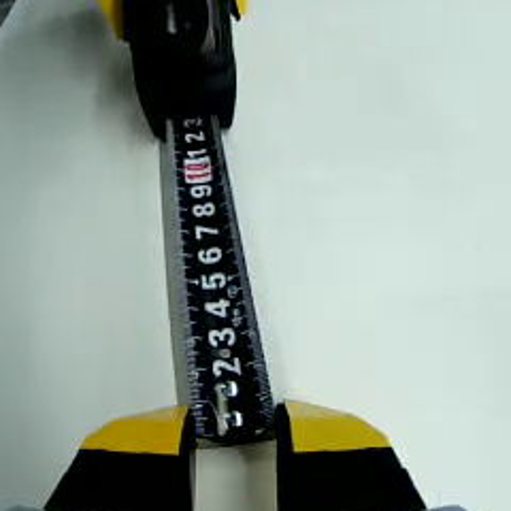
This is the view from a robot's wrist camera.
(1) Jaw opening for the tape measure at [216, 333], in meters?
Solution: 0.026
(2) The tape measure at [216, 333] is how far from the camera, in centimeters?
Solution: 13.3
